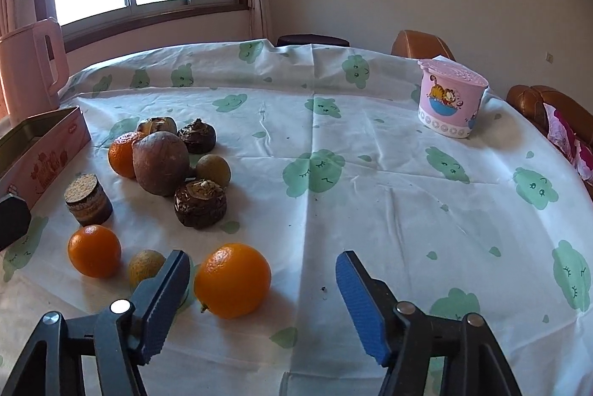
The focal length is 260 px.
(1) If I drew a straight line from the table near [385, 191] to the orange near [233, 279], how long would it be?
Solution: Approx. 14.3 cm
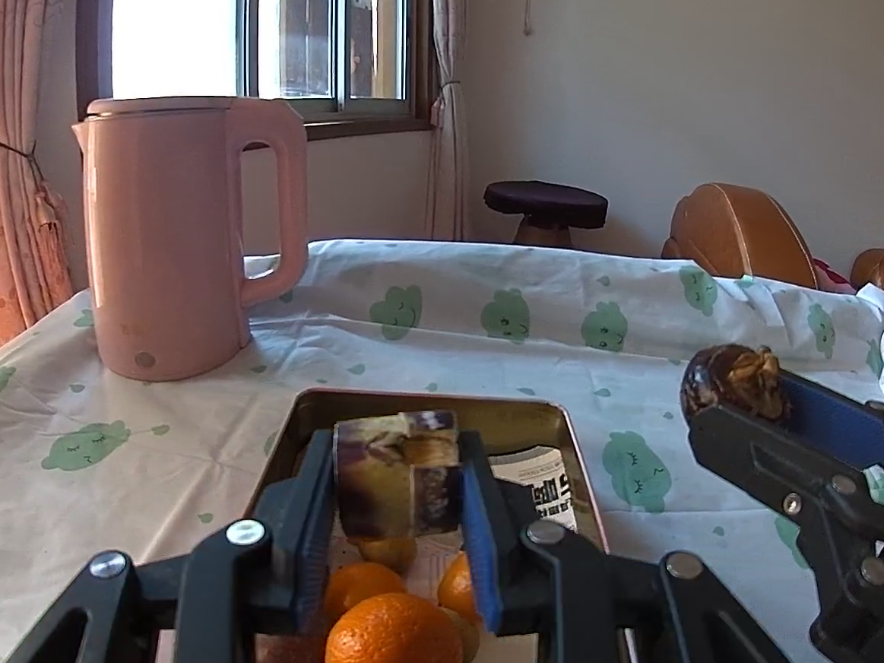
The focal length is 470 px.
(2) If I drew a straight line from the mottled brown-purple chunk near [399, 480] to the table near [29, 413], how long would it be?
Solution: Approx. 31.6 cm
